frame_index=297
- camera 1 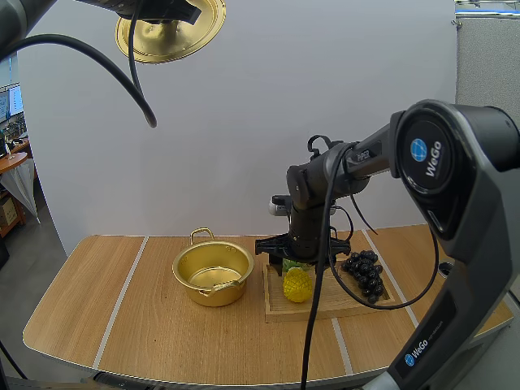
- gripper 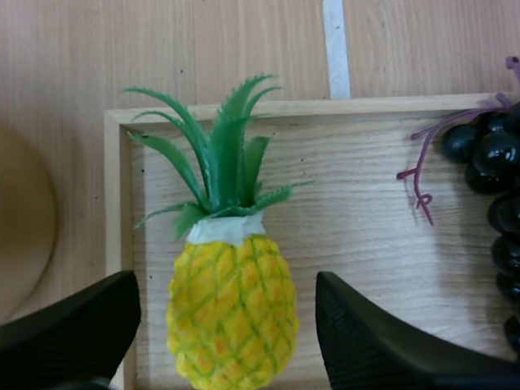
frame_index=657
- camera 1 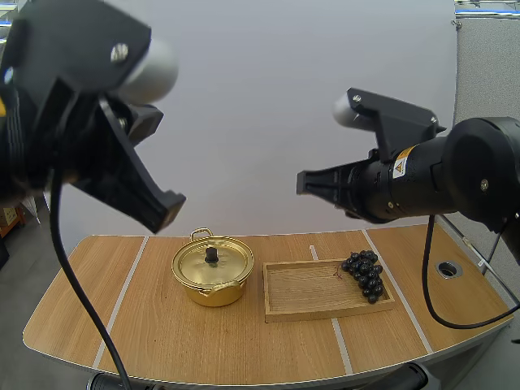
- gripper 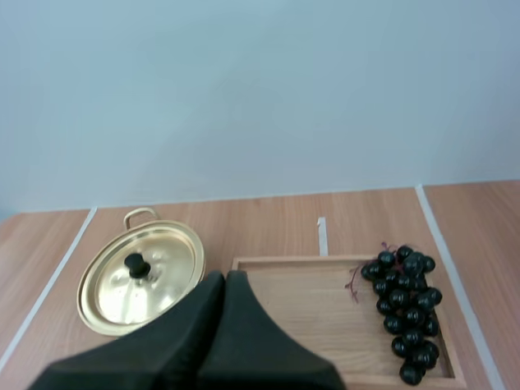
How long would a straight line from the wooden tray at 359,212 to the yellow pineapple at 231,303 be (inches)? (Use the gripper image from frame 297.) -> 3.6
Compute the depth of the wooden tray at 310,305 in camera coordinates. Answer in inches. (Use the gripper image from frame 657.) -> 16.0
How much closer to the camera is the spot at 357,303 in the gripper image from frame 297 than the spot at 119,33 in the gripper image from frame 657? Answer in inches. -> 12.1
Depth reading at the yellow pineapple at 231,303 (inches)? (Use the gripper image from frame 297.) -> 4.6
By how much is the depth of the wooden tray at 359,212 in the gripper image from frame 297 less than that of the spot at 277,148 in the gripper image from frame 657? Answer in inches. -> 13.0
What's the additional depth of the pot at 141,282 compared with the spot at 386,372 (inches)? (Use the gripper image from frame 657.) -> 2.5
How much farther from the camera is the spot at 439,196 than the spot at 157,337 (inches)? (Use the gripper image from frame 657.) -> 17.4
